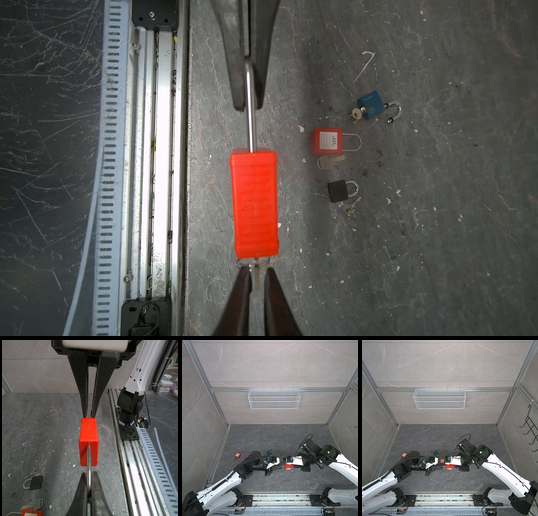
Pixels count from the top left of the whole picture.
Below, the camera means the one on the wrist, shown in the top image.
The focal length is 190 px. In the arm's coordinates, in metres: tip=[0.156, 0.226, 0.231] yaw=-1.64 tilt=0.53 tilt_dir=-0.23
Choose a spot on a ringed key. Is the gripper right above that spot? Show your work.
Ringed key: at (350, 207)
Spot straight below the gripper: (242, 208)
Offset right in the image: about 0.190 m
Offset up in the image: about -0.002 m
Image right, in the arm's axes = (cos(yaw), sin(yaw)) = (cos(-1.64), sin(-1.64)) = (-0.069, -0.998)
Image up, in the arm's axes = (-sin(yaw), cos(yaw)) = (0.998, -0.069)
Move = offset right * image right + offset up * image up = 0.190 * (-0.069, -0.998) + (-0.002) * (0.998, -0.069) = (-0.015, -0.189) m
New position = tip + move = (0.156, 0.226) + (-0.015, -0.189) = (0.141, 0.037) m
Length of the move = sqrt((-0.015)^2 + (-0.189)^2) = 0.190 m
Lined up (within 0.02 m)? 0.190 >= 0.02, so no
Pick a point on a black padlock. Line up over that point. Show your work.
Black padlock: at (338, 191)
Spot straight below the gripper: (242, 208)
Offset right in the image: about 0.163 m
Offset up in the image: about 0.026 m
Image right, in the arm's axes = (cos(yaw), sin(yaw)) = (cos(-1.64), sin(-1.64)) = (-0.069, -0.998)
Image up, in the arm's axes = (-sin(yaw), cos(yaw)) = (0.998, -0.069)
Move = offset right * image right + offset up * image up = 0.163 * (-0.069, -0.998) + 0.026 * (0.998, -0.069) = (0.015, -0.164) m
New position = tip + move = (0.156, 0.226) + (0.015, -0.164) = (0.171, 0.062) m
Length of the move = sqrt(0.015^2 + (-0.164)^2) = 0.165 m
Lined up before moving (within 0.02 m)? 0.165 >= 0.02, so no
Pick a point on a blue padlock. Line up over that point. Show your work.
Blue padlock: at (372, 103)
Spot straight below the gripper: (242, 208)
Offset right in the image: about 0.224 m
Offset up in the image: about 0.168 m
Image right, in the arm's axes = (cos(yaw), sin(yaw)) = (cos(-1.64), sin(-1.64)) = (-0.069, -0.998)
Image up, in the arm's axes = (-sin(yaw), cos(yaw)) = (0.998, -0.069)
Move = offset right * image right + offset up * image up = 0.224 * (-0.069, -0.998) + 0.168 * (0.998, -0.069) = (0.152, -0.235) m
New position = tip + move = (0.156, 0.226) + (0.152, -0.235) = (0.308, -0.009) m
Length of the move = sqrt(0.152^2 + (-0.235)^2) = 0.280 m
Lined up before moving (within 0.02 m)? 0.280 >= 0.02, so no
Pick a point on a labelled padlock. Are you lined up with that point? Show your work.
Labelled padlock: at (325, 142)
Spot straight below the gripper: (242, 208)
Offset right in the image: about 0.136 m
Offset up in the image: about 0.104 m
Image right, in the arm's axes = (cos(yaw), sin(yaw)) = (cos(-1.64), sin(-1.64)) = (-0.069, -0.998)
Image up, in the arm's axes = (-sin(yaw), cos(yaw)) = (0.998, -0.069)
Move = offset right * image right + offset up * image up = 0.136 * (-0.069, -0.998) + 0.104 * (0.998, -0.069) = (0.094, -0.143) m
New position = tip + move = (0.156, 0.226) + (0.094, -0.143) = (0.250, 0.083) m
Length of the move = sqrt(0.094^2 + (-0.143)^2) = 0.171 m
Lined up (within 0.02 m)? 0.171 >= 0.02, so no
